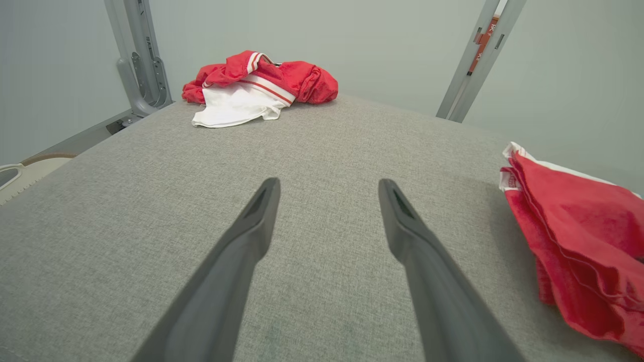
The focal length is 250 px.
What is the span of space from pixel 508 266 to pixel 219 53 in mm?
921

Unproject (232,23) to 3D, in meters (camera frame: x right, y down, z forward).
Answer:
(-0.272, -0.459, 0.746)

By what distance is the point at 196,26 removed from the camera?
0.778 m

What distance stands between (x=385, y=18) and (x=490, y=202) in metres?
0.582

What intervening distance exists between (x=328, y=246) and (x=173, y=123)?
263 millimetres

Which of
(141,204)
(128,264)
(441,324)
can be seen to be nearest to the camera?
(441,324)

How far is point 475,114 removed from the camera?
2.309ft

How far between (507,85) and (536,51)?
0.096m

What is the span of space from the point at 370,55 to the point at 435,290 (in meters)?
0.746

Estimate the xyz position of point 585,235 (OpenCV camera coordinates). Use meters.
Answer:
(0.206, 0.049, 0.181)

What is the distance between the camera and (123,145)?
0.901 ft

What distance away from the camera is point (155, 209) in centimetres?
20.7

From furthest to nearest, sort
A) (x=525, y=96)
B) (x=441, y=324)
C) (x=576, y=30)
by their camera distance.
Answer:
(x=525, y=96) > (x=576, y=30) > (x=441, y=324)

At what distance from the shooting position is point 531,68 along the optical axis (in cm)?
60.2

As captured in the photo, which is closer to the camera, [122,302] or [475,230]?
[122,302]

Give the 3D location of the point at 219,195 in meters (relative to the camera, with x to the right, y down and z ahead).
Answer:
(-0.094, 0.021, 0.225)

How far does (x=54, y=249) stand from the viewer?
173 mm

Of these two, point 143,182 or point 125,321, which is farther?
point 143,182

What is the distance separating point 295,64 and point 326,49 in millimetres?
397

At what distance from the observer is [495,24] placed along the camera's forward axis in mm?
581

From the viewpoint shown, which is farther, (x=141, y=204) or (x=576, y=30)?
(x=576, y=30)

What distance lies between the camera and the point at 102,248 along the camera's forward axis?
0.177 meters

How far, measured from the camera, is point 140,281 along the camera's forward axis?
164mm
